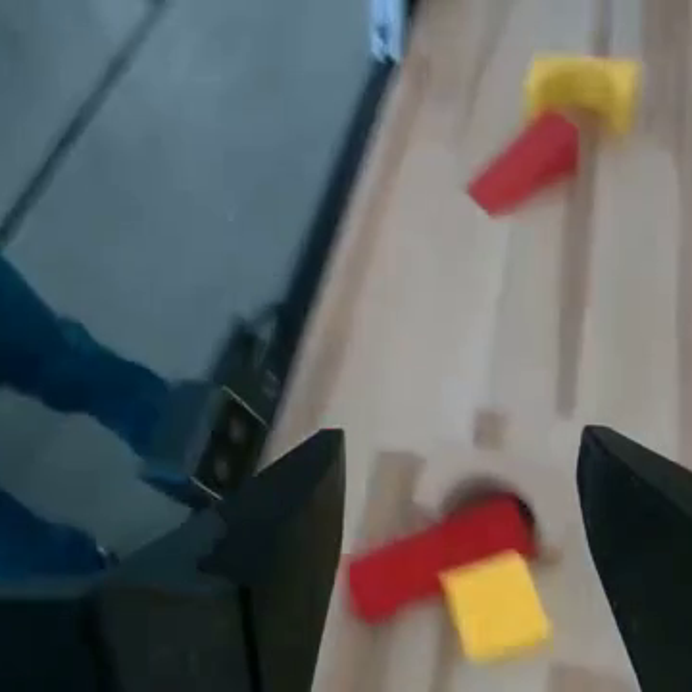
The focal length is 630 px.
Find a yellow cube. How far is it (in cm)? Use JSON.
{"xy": [500, 617], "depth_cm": 21.9}
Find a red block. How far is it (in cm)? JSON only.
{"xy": [393, 575], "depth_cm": 24.8}
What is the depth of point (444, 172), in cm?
37.9
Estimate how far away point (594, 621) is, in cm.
23.8
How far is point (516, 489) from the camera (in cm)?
26.8
